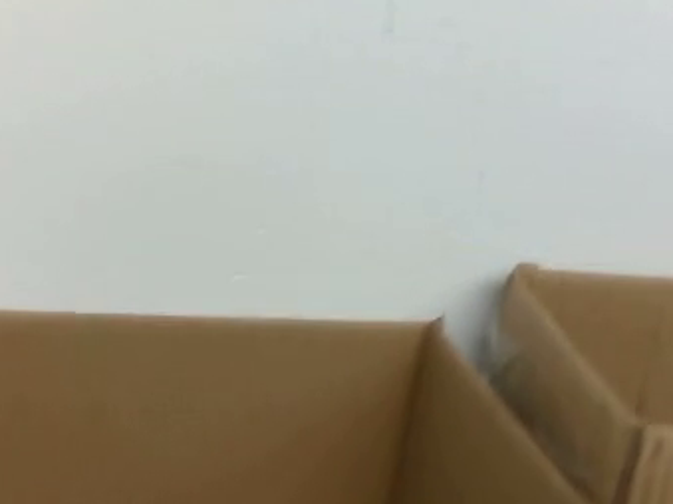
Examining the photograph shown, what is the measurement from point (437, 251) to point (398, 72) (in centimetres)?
9.8

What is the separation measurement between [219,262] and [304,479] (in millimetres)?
128

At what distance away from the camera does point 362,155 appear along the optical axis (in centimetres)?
59.8

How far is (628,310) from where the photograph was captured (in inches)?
25.32

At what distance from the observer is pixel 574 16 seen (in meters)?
0.60

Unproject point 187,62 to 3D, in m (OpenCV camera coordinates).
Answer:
(-0.069, -0.087, 0.558)

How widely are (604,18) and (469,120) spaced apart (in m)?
0.08

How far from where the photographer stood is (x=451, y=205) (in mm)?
621

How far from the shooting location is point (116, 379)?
1.903 ft

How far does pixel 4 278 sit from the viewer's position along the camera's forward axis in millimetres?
576

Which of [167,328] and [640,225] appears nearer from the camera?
[167,328]

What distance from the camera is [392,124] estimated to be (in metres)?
0.59

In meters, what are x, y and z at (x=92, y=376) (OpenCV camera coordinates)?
(-0.119, 0.060, 0.575)

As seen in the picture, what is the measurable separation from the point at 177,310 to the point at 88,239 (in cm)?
5.9

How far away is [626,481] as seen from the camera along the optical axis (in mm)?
483

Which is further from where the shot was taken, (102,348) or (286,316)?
(286,316)

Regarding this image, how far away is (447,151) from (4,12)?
0.727 ft

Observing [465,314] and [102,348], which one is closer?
[102,348]

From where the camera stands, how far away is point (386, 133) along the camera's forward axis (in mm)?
596

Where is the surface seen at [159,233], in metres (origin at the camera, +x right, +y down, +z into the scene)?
(-0.087, -0.009, 0.587)

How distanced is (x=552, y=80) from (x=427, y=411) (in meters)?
0.18
